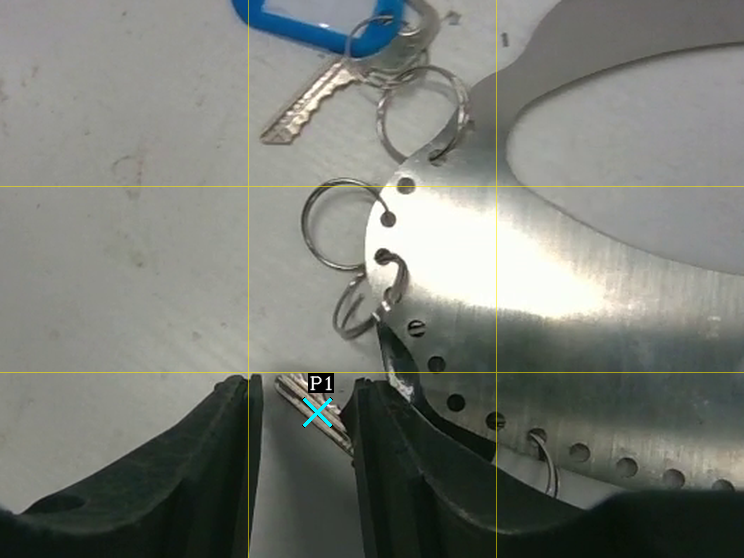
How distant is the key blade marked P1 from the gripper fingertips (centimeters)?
0.9 cm
